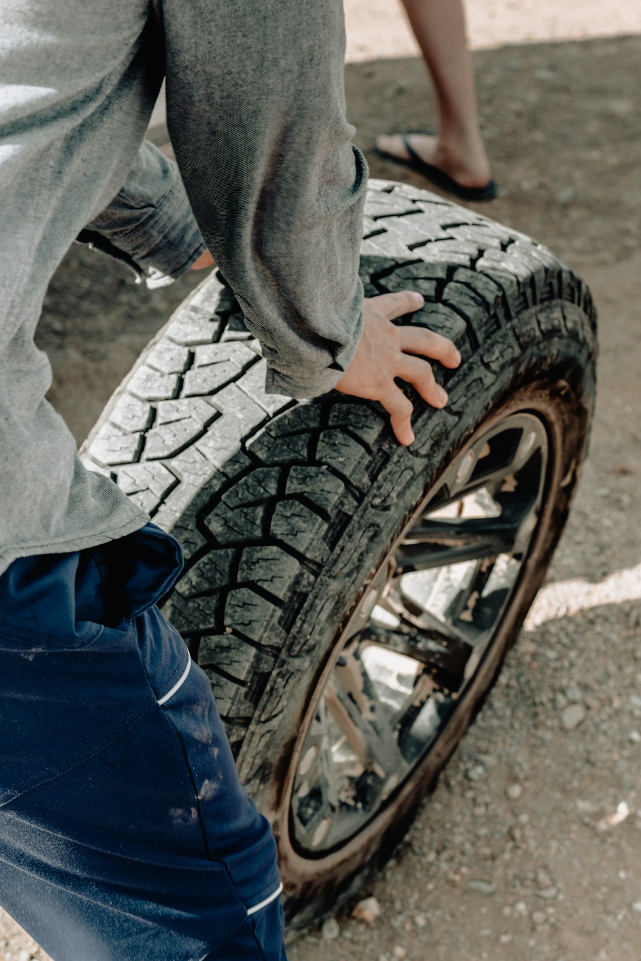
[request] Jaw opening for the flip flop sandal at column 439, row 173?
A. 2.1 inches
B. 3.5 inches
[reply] B. 3.5 inches
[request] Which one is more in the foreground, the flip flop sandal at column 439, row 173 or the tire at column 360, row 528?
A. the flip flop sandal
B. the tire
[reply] B. the tire
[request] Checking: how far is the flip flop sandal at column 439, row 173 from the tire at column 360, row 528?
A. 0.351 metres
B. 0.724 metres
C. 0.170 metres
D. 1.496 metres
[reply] D. 1.496 metres
